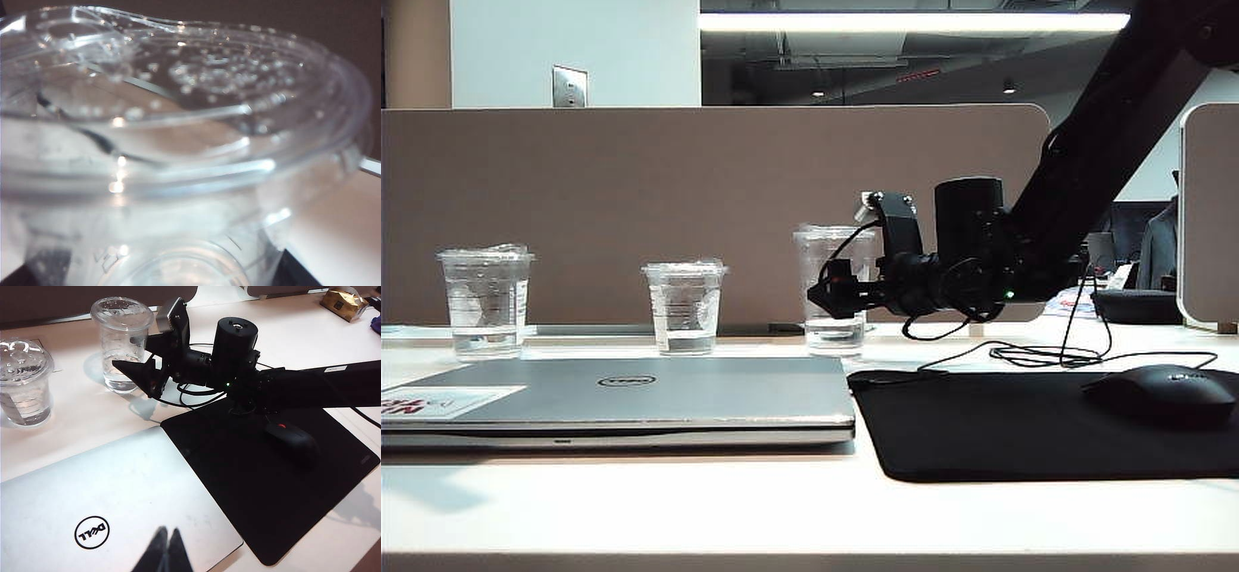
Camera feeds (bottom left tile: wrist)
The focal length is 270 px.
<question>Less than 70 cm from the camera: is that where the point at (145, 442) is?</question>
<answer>yep</answer>
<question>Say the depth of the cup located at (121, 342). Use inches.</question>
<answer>16.8 in</answer>
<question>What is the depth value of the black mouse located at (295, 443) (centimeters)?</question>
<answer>49.0 cm</answer>
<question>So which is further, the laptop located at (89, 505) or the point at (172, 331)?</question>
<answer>the point at (172, 331)</answer>
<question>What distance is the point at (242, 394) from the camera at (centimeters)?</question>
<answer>43.5 cm</answer>
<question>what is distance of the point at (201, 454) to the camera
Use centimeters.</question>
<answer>46.1 cm</answer>
